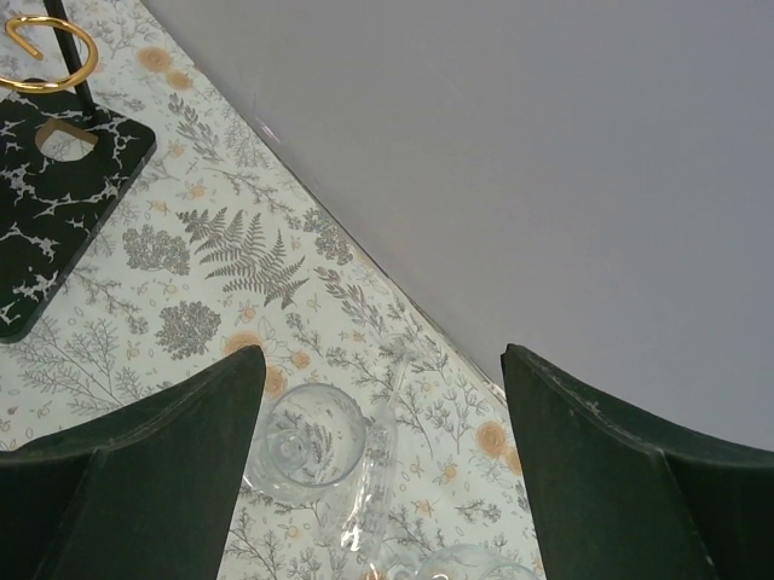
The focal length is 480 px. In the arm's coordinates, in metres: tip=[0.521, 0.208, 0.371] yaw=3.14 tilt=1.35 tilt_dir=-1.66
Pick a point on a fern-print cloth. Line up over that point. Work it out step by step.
Fern-print cloth: pixel (219, 259)
Where the gripper would land: (257, 471)
Error right in the image ≈ -0.066 m
Error up in the image ≈ 0.212 m
Image right, in the arm's axes = (cos(yaw), sin(yaw)) = (cos(3.14), sin(3.14)) = (-1.000, 0.002)
Image up, in the arm's axes = (-sin(yaw), cos(yaw)) = (-0.002, -1.000)
Move = error right × image right + error up × image up = -0.066 × (-1.000, 0.002) + 0.212 × (-0.002, -1.000) = (0.066, -0.212) m
New position = tip + move = (0.521, 0.208) + (0.066, -0.212) = (0.587, -0.004) m
Distance to move = √(0.066² + (-0.212)²) = 0.222 m
Already lined up (within 0.02 m)? 0.222 ≥ 0.02, so no
